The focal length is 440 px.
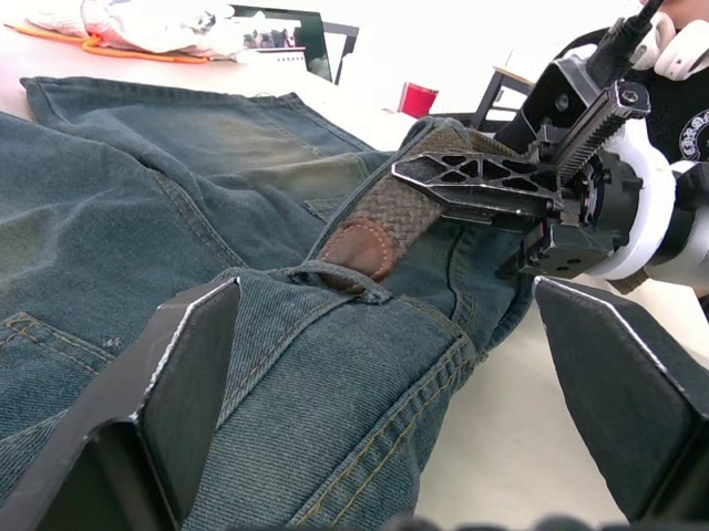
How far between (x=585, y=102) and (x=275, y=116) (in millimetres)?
339

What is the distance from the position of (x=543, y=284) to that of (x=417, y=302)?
7.0cm

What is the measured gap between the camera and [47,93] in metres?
0.336

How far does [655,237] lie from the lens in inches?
7.24

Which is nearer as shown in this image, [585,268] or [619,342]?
[619,342]

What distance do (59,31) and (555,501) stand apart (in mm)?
652

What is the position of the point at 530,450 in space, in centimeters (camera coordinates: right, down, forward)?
(7.2, 7.7, 17.7)

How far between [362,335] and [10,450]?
0.357 ft

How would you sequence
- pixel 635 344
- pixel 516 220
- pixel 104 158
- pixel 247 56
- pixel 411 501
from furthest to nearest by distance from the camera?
pixel 247 56, pixel 104 158, pixel 516 220, pixel 411 501, pixel 635 344

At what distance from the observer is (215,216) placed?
24.9cm

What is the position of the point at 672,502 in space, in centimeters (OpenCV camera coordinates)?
(4.6, 3.4, 6.1)

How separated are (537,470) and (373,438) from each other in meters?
0.080

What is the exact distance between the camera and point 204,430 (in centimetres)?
7.7

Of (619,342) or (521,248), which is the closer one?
(619,342)

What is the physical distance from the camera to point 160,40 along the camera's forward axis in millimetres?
537

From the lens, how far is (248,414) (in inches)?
5.27

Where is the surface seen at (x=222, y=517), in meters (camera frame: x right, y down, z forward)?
(-0.033, 0.064, 0.108)

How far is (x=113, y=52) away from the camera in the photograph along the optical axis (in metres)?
0.495

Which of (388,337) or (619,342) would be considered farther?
(388,337)

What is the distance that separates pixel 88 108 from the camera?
0.339m

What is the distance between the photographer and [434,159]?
202 mm

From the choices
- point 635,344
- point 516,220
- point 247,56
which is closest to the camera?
point 635,344

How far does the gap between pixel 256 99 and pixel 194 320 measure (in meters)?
0.467
